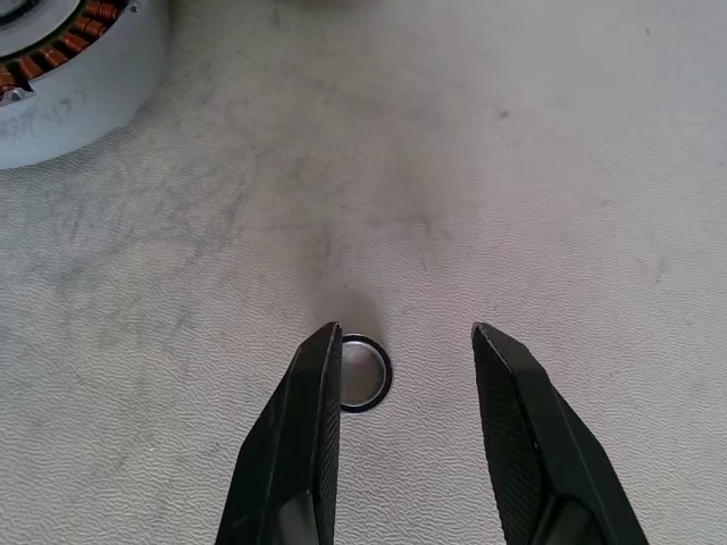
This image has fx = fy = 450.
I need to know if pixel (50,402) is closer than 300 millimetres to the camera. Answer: yes
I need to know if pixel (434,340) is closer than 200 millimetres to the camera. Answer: yes
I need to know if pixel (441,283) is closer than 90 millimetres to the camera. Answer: no
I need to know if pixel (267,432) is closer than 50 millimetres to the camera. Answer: no
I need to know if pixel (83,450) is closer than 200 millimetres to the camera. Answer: yes
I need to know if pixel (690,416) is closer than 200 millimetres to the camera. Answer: yes
